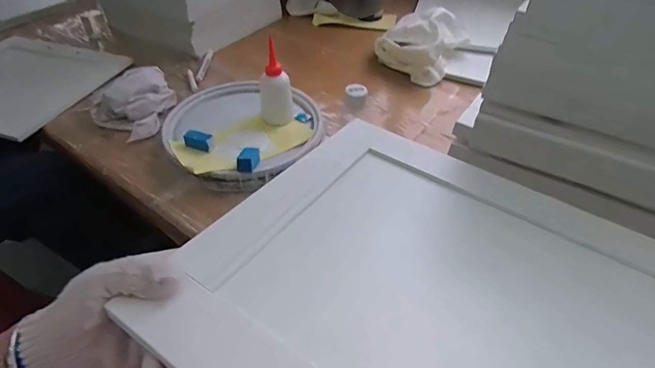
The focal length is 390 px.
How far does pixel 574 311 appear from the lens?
0.362 metres

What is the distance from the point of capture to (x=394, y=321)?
1.320 ft

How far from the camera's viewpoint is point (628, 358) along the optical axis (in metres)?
0.330

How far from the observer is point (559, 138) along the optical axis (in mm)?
488

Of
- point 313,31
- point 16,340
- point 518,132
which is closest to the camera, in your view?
point 16,340

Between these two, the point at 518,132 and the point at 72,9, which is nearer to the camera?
the point at 518,132

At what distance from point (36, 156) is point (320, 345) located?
0.736 meters

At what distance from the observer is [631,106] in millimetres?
448

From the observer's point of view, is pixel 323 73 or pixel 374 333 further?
pixel 323 73

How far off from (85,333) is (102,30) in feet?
3.434

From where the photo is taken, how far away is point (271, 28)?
1111 millimetres

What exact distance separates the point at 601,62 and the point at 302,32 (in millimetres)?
841

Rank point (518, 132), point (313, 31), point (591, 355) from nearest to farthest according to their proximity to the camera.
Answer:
point (591, 355) < point (518, 132) < point (313, 31)

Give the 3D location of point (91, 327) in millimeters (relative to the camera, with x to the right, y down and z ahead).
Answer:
(-155, 94, 256)

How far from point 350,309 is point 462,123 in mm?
336

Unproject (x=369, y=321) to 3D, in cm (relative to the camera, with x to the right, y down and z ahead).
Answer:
(4.3, 14.0, 40.4)

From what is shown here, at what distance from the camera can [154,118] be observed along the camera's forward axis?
767mm

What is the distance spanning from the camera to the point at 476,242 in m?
0.402

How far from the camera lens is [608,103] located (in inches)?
17.93

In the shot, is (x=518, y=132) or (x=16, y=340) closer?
(x=16, y=340)

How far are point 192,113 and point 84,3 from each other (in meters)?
0.716

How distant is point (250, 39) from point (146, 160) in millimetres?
508

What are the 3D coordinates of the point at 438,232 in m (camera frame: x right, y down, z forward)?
(0.114, 0.049, 0.405)
